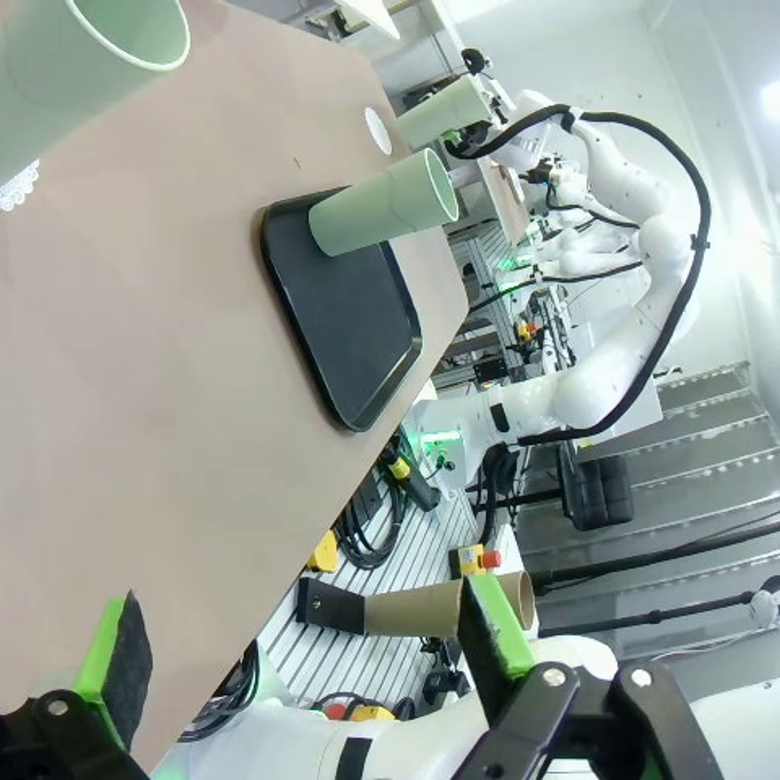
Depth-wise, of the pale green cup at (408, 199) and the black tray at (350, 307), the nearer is the pale green cup.
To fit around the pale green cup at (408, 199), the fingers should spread 69 mm.
